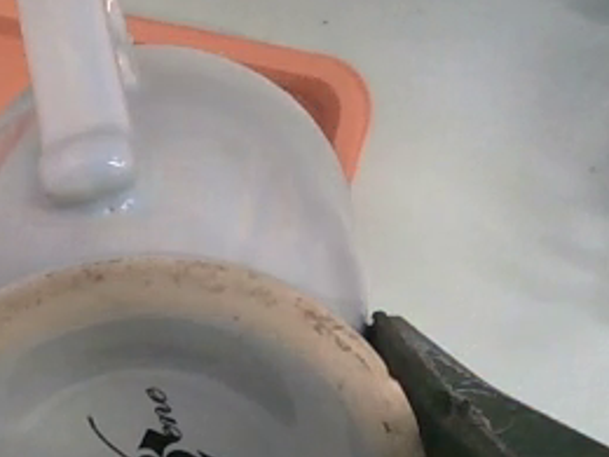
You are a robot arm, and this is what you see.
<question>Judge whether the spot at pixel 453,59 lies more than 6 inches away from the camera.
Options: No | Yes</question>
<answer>Yes</answer>
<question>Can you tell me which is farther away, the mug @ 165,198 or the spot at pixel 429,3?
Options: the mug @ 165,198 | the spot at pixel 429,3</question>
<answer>the spot at pixel 429,3</answer>
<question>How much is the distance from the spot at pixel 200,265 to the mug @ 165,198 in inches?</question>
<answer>0.8 inches</answer>
